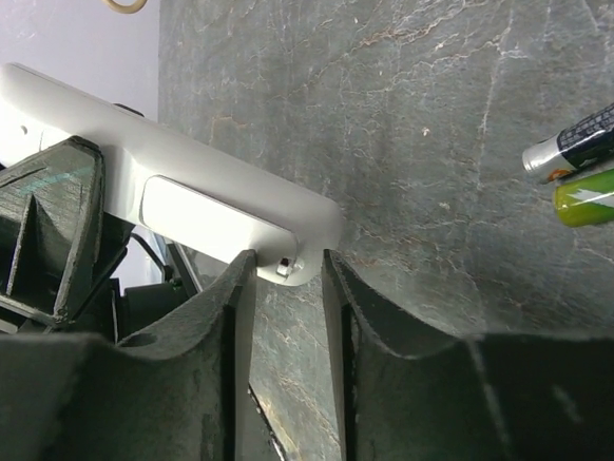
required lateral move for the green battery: Right.
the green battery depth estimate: 8 cm.
